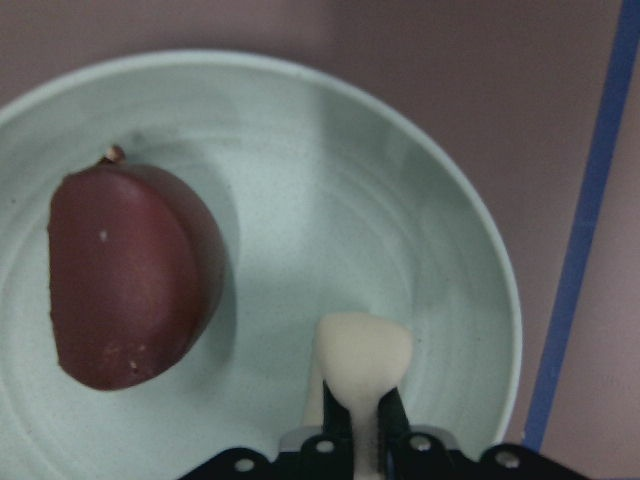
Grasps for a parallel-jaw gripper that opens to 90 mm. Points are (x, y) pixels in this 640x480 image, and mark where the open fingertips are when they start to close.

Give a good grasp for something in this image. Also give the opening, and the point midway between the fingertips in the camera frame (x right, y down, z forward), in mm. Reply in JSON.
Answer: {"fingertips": [[40, 253], [258, 264]], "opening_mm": 66, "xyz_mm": [-54, 6, 145]}

